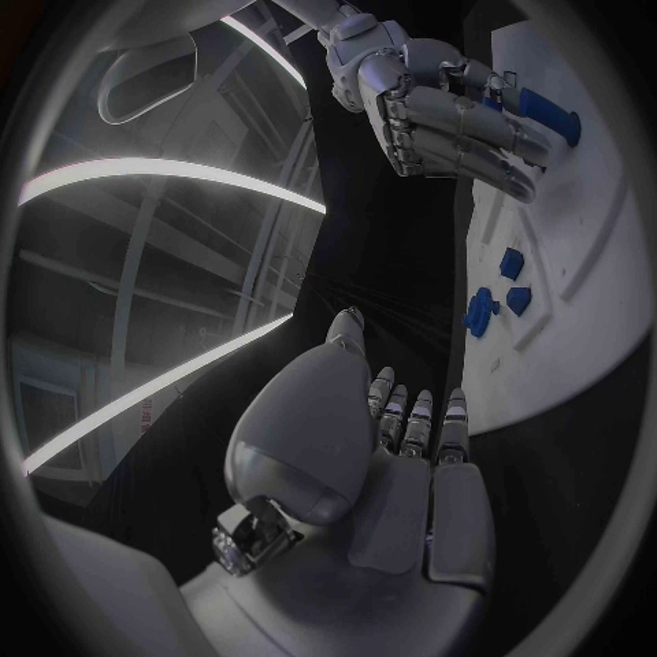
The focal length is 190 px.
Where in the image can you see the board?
(590, 274)

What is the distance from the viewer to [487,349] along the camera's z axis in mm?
173

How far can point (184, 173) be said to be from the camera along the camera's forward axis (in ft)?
3.203

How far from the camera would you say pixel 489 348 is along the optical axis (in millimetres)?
170

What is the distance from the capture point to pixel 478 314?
196mm

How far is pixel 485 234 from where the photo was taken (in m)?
0.200

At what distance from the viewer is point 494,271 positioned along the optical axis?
17.8 centimetres

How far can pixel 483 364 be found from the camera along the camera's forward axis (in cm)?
17.7
